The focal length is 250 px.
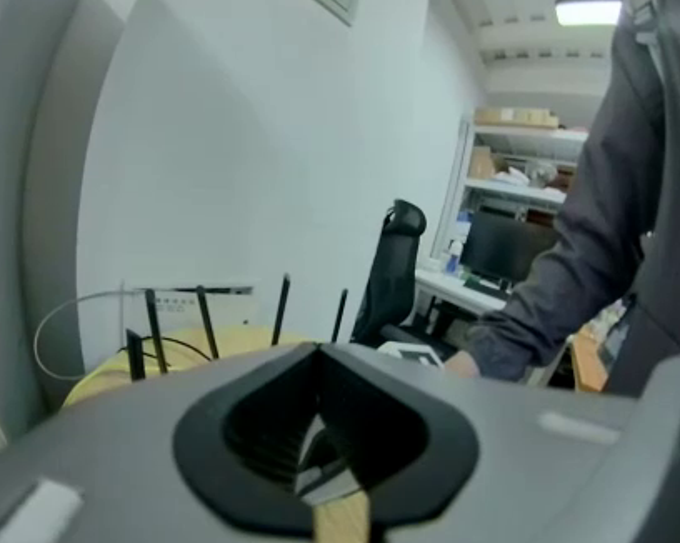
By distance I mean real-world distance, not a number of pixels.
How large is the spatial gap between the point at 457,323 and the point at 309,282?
3.851 feet

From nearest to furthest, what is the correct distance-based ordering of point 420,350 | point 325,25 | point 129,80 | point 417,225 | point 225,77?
point 420,350 < point 129,80 < point 225,77 < point 325,25 < point 417,225

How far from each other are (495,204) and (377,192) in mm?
1590

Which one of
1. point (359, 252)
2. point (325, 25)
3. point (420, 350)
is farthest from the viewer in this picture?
point (359, 252)

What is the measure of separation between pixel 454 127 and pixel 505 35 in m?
1.030

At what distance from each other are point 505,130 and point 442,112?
455mm

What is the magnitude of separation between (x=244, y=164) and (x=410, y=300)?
1.065 metres

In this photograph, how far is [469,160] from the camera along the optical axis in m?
1.532

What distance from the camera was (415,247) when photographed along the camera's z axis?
1279 mm

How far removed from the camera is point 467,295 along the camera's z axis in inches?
49.52

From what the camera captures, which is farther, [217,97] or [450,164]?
[450,164]

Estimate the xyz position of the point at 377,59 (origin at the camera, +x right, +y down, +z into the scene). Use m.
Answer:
(0.133, -0.648, 0.612)

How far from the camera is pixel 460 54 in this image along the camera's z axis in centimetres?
129.6

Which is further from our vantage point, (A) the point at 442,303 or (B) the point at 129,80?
(A) the point at 442,303

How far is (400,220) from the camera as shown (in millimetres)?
1081

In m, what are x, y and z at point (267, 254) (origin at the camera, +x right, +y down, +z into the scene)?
(-0.183, -0.042, 0.617)

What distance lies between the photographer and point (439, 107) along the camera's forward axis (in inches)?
49.96

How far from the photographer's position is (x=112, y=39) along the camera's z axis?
0.220 m

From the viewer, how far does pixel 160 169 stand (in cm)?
37.8

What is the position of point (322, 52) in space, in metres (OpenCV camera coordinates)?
(-0.033, -0.551, 0.491)

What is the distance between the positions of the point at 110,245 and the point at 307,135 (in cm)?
50.6

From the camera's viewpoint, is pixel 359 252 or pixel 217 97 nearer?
pixel 217 97

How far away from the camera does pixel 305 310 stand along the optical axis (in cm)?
79.0
